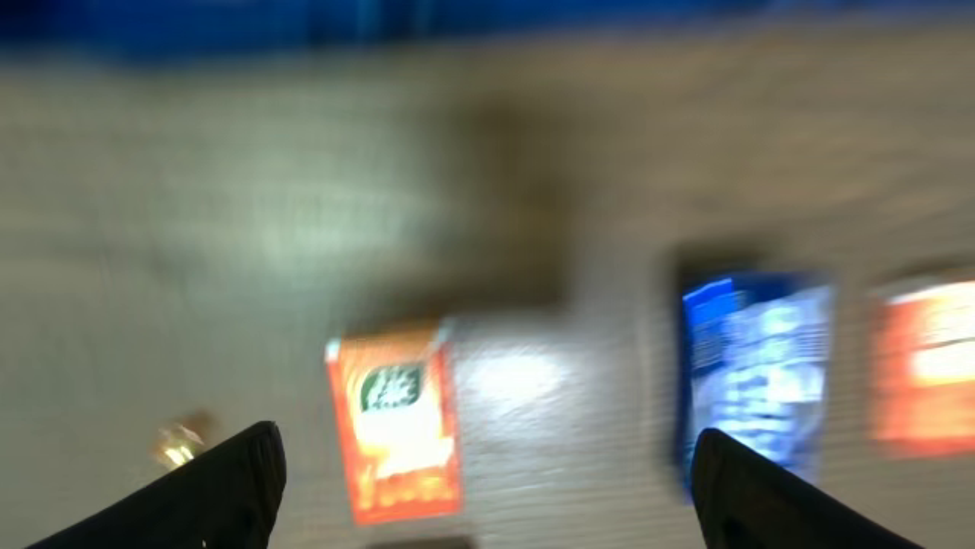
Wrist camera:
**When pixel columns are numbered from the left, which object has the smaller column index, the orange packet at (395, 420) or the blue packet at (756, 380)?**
the orange packet

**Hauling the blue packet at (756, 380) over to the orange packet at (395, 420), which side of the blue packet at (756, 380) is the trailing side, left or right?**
right

